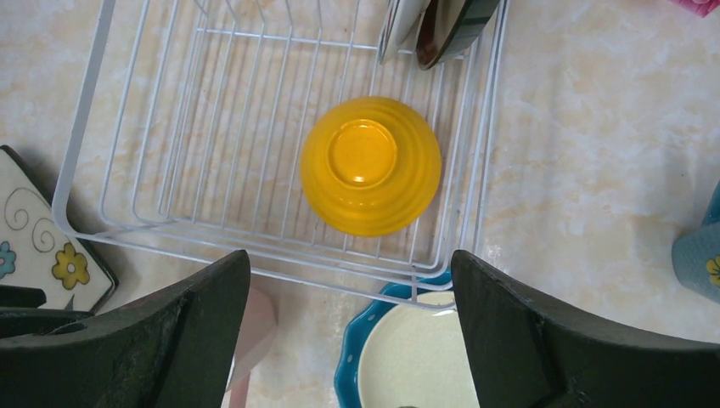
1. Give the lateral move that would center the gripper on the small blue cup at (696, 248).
260 mm to the right
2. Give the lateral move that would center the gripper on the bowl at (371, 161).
13 mm to the right
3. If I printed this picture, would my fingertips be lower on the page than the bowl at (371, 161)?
yes
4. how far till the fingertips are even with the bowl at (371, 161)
129 mm
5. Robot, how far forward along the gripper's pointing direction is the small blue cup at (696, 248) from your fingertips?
73 mm
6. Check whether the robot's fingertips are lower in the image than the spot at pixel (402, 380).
no
